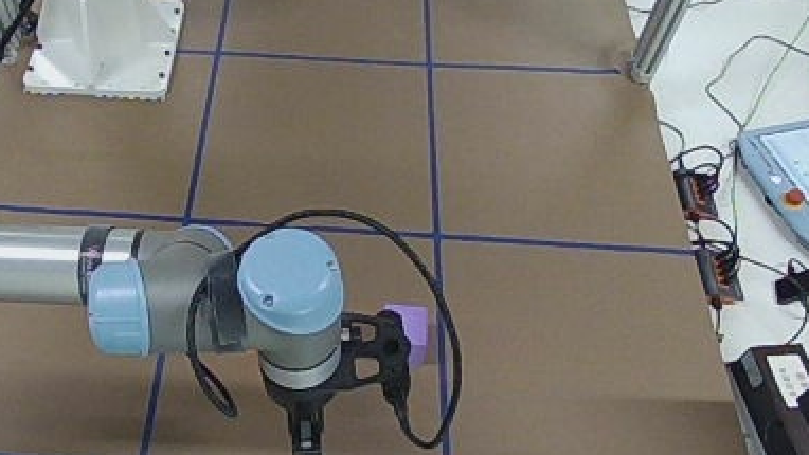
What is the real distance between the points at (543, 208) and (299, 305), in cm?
82.6
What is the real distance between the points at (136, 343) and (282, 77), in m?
0.938
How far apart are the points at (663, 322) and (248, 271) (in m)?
0.822
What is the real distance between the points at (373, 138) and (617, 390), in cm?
56.4
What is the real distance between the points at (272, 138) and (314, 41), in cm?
26.9
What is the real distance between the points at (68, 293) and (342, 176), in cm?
67.1
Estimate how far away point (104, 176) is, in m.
1.302
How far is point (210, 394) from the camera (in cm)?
107.3
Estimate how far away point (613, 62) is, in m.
1.457
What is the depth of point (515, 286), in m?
1.178
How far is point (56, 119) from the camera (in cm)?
137.4
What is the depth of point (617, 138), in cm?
135.5
